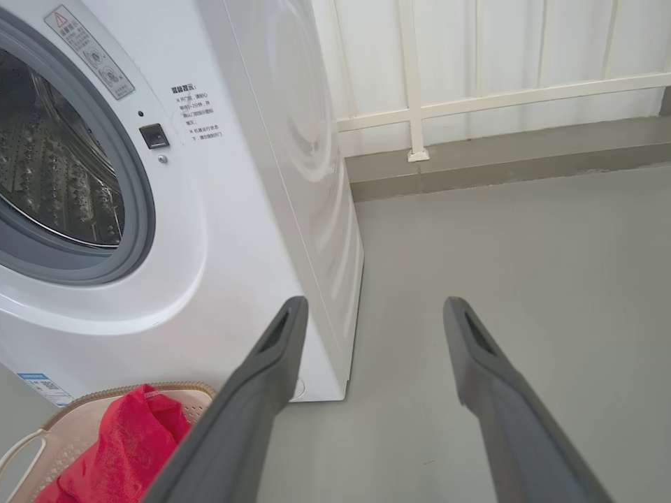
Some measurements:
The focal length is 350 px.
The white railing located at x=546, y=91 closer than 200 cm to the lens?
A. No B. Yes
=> B.
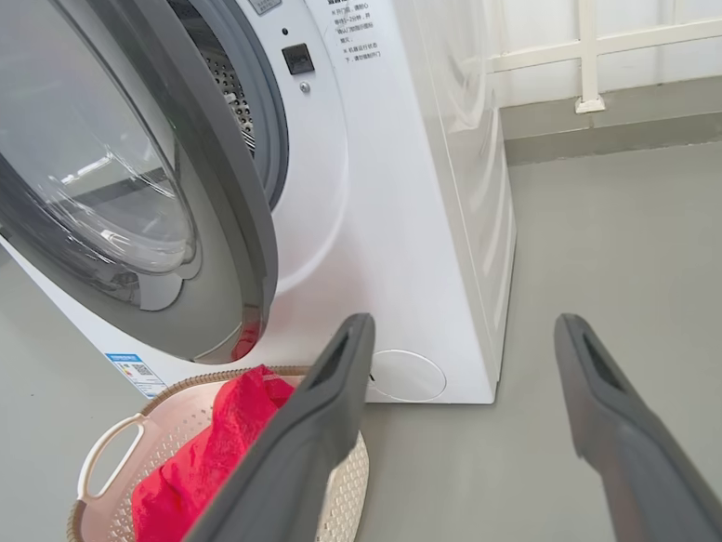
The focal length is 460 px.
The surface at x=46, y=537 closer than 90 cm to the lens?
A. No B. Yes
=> B.
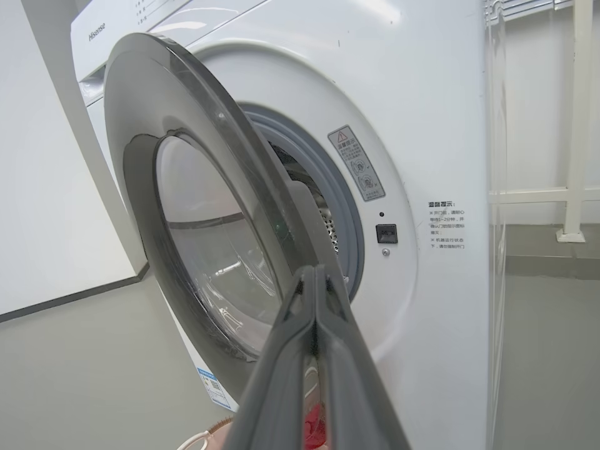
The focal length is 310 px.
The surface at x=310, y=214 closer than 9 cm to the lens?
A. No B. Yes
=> A.
